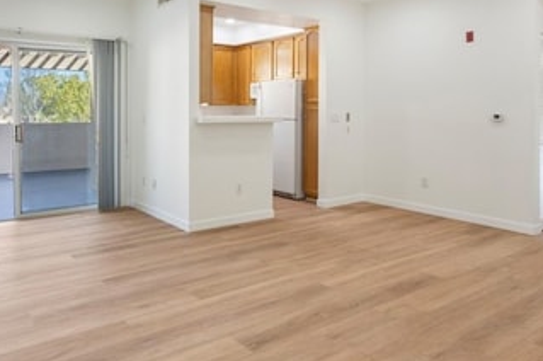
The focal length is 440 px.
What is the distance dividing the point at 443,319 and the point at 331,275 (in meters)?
0.83

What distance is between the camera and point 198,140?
179 inches

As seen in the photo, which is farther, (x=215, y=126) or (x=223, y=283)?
(x=215, y=126)

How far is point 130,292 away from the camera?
2997 mm

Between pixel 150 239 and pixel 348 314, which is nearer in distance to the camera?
pixel 348 314

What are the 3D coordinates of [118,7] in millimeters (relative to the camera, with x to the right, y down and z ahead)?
(-1955, -2206, 5093)

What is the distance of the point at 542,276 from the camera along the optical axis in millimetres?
3873

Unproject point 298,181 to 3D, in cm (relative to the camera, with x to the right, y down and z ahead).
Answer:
(32, -3, 651)

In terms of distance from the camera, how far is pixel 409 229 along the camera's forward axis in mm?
5107

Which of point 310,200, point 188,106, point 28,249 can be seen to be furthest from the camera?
point 310,200

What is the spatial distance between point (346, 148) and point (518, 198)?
75.7 inches

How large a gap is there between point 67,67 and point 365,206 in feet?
13.8

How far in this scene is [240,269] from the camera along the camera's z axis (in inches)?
141

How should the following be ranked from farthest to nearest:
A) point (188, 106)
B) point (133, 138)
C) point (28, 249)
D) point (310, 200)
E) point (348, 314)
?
point (310, 200)
point (133, 138)
point (188, 106)
point (28, 249)
point (348, 314)

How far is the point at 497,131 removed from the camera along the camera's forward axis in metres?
5.22

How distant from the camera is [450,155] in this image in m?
5.62

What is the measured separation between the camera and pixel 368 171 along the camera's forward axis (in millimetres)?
6477

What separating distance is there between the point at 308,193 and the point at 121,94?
9.70 feet

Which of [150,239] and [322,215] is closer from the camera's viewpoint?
[150,239]

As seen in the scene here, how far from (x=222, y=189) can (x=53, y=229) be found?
1.85m

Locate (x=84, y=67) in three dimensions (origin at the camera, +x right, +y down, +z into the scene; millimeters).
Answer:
(-2371, -1424, 5062)

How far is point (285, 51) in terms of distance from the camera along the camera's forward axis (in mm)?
6739

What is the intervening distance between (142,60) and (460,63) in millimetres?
3712
